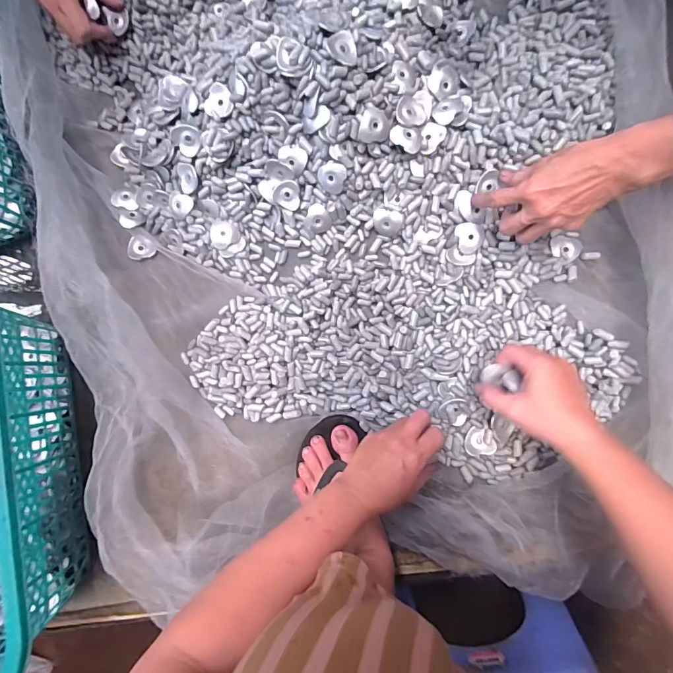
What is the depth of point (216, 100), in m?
0.474
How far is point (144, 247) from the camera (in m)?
0.550
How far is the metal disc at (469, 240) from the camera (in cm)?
49.1
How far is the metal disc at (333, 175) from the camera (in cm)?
48.6
